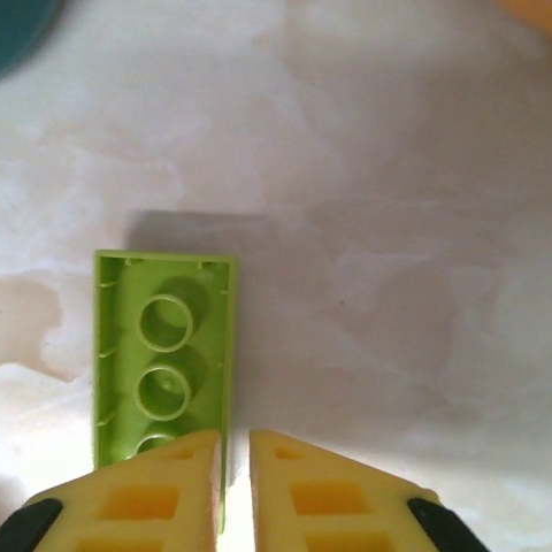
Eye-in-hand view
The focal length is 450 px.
How far forward must the end effector still travel before its fingertips draw even with the lime lego at (x=163, y=357) (centimeters)? Just the number. 2.2
How much lateral travel brings the tool tip in line with the lime lego at (x=163, y=357) (centimeters)? Just the number. Use signs: + is right. -1.7
What's the vertical misalignment between the gripper heading and the lime lego at (x=163, y=357), seen in the wrist cam (centimeters)? Just the number. Use signs: + is down. -0.8
